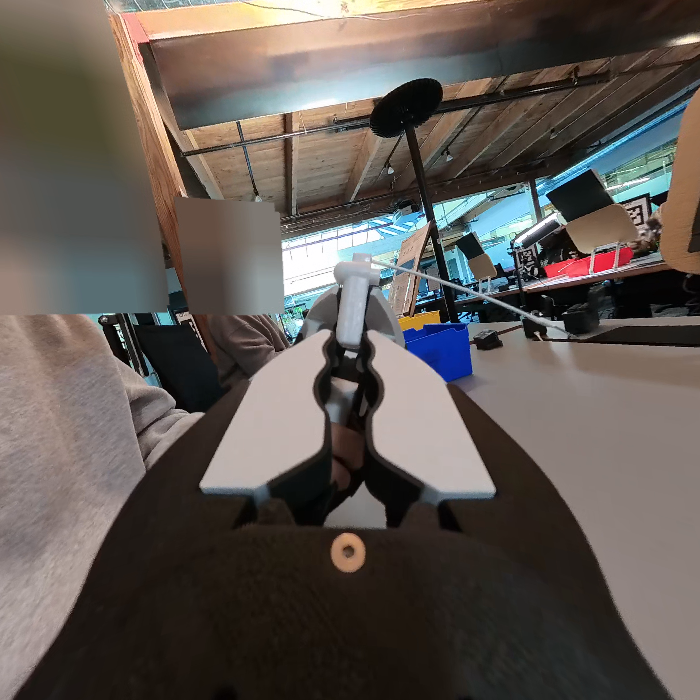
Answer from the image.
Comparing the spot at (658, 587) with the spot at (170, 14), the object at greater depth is the spot at (170, 14).
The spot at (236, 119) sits 199 cm from the camera.
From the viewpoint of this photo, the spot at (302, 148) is 425 cm away.
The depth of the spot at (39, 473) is 22 cm.
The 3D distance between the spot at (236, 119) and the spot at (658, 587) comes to 266 cm.
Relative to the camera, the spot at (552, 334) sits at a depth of 71 cm.
